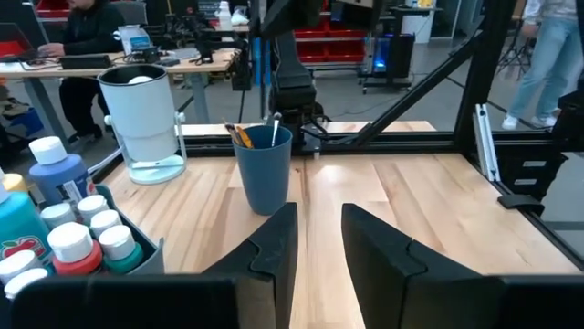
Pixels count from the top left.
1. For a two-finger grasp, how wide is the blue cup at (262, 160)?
~7cm
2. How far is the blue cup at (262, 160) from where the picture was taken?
~40cm
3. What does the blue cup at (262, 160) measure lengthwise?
~14cm
